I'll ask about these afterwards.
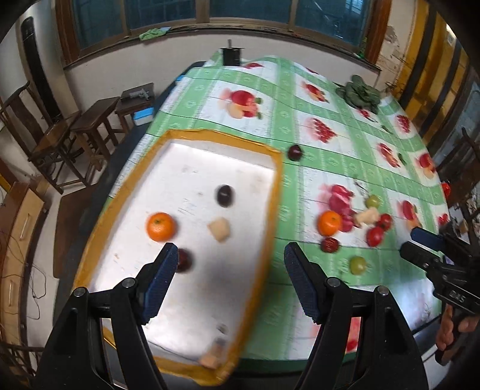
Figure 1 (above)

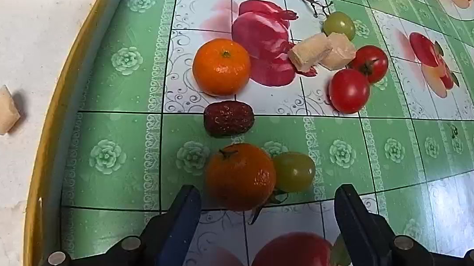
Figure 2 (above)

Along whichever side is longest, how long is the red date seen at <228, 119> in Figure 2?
roughly 30 millimetres
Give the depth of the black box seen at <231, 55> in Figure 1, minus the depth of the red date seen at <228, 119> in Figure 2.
272 millimetres
